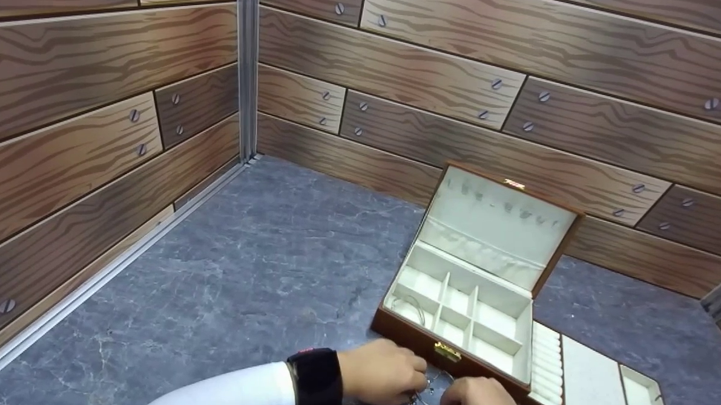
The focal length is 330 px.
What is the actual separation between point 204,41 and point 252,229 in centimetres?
38.7

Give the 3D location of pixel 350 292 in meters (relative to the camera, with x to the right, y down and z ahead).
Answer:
(-0.019, 0.160, 0.592)

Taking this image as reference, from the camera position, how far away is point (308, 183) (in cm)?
81.9

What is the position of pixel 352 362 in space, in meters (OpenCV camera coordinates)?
(-0.010, 0.189, 0.396)

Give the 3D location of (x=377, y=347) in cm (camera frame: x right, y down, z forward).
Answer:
(2.1, 18.5, 42.7)

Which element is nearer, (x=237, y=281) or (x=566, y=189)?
(x=237, y=281)

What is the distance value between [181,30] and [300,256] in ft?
1.524

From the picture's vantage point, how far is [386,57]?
0.695m

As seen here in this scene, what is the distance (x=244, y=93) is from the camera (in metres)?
0.802

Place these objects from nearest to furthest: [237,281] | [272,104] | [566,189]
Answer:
[237,281] → [566,189] → [272,104]

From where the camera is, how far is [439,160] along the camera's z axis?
784 mm

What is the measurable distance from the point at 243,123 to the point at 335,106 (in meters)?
0.256

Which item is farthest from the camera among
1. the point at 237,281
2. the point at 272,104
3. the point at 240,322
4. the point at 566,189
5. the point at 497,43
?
the point at 272,104

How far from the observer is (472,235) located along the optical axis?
61.3 cm

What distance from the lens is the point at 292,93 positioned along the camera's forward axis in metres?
0.795

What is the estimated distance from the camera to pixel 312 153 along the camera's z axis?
871 millimetres

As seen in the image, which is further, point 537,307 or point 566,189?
point 566,189

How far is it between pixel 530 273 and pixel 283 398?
0.458m

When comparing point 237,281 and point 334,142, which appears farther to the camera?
point 334,142

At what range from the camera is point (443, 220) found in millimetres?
626

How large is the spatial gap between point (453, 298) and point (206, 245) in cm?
47.0

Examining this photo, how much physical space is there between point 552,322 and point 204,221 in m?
0.697

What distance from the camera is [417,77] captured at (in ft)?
2.293
